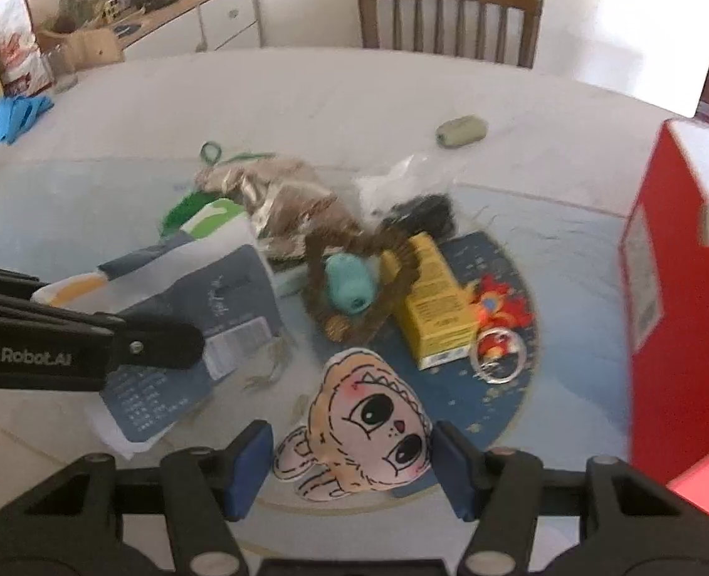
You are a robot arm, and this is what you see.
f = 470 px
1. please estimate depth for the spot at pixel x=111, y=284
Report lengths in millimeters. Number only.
172
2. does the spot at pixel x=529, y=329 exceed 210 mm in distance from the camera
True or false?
True
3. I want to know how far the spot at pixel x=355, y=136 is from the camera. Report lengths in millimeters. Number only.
426
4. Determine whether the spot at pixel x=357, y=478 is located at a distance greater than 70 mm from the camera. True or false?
True
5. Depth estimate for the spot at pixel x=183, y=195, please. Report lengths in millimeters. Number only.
381
